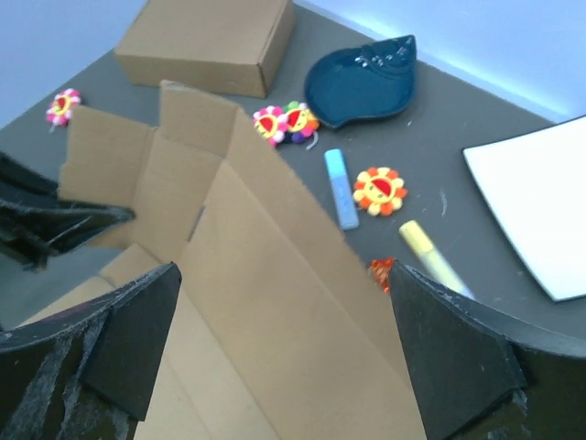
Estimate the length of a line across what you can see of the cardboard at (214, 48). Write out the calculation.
Actual span ~ 28.3 cm
Endpoints: (115, 48), (286, 48)
Span in pixels = 286 - 115 = 171 px
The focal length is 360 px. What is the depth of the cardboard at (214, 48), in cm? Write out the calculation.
Distance = focal length * actual span / span in pixels = 360 * 28.3 / 171 = 59.6 cm
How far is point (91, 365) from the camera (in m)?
0.08
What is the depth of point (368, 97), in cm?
53.5
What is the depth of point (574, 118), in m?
0.47
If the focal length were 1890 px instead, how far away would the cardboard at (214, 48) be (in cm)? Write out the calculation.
Distance = focal length * actual span / span in pixels = 1890 * 28.3 / 171 = 312.8 cm
